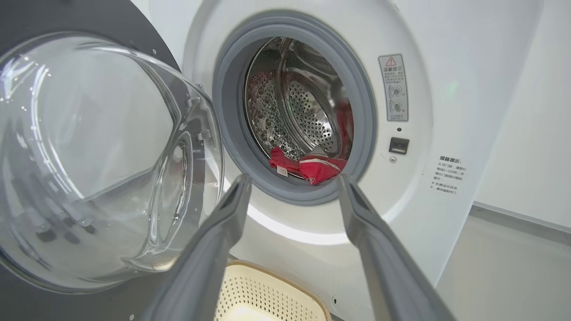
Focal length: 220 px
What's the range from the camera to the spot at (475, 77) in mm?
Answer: The spot at (475, 77) has a depth from the camera of 202mm.
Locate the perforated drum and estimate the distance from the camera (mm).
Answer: (308, 112), 733mm
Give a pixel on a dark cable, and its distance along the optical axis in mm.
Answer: I can't answer that: there isn't a dark cable in the photo.
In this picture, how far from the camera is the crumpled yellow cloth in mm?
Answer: The camera can't see the crumpled yellow cloth from here.
